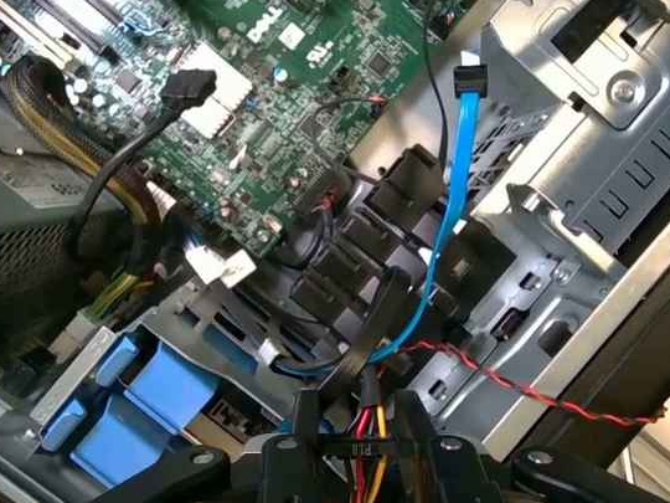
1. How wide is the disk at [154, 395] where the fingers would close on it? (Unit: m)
Around 0.026 meters.
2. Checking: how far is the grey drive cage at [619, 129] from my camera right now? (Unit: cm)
Around 23.7 centimeters.
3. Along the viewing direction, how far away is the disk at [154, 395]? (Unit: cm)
Around 18.1 centimeters.
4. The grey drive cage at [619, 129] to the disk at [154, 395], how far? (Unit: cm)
Around 24.2 centimeters.
